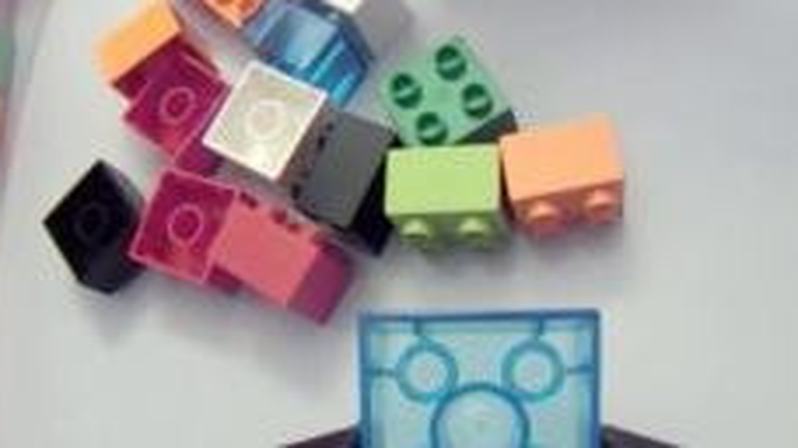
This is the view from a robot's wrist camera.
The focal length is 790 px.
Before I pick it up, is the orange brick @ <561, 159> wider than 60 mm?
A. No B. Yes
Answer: A. No
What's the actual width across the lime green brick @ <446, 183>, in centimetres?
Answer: 3.1 cm
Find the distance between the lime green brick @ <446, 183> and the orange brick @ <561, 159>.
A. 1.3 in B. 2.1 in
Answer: A. 1.3 in
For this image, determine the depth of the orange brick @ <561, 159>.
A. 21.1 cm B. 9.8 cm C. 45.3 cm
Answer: A. 21.1 cm
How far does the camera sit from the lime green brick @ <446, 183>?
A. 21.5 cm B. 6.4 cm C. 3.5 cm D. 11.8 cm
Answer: A. 21.5 cm
